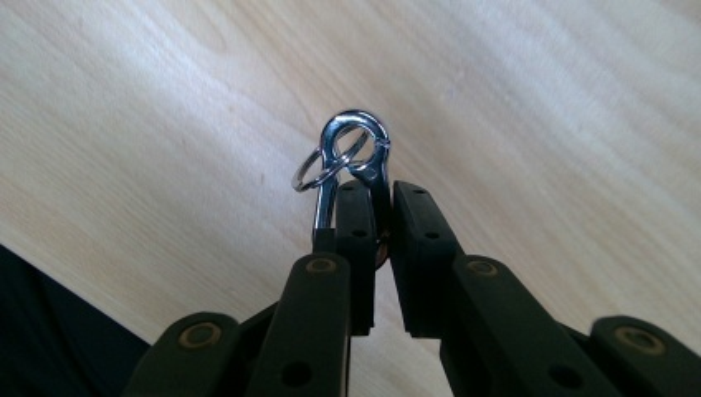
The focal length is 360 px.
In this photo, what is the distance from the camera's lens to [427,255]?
77mm

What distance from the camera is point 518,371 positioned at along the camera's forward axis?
1.90 inches

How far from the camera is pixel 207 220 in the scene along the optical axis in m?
0.156

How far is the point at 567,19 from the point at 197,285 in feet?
0.612

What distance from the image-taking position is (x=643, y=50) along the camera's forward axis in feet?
0.434

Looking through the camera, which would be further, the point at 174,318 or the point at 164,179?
the point at 174,318

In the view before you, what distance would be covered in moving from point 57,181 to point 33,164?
1.1 cm

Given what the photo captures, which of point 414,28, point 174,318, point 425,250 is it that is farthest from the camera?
point 174,318

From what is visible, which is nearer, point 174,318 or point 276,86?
point 276,86

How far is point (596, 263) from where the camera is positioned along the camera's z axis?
15.9cm

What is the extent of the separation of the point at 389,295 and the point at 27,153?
0.166 meters

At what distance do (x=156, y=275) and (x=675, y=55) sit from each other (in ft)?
0.753

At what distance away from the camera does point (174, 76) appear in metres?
0.138

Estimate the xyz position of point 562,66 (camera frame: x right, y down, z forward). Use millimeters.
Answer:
(80, -49, 134)

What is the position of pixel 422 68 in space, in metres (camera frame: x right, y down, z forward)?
(0.027, -0.049, 0.136)

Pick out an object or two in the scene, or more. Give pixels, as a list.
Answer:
- thin split ring [319, 171]

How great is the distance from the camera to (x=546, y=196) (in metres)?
0.150

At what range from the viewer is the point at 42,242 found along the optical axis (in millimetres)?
160
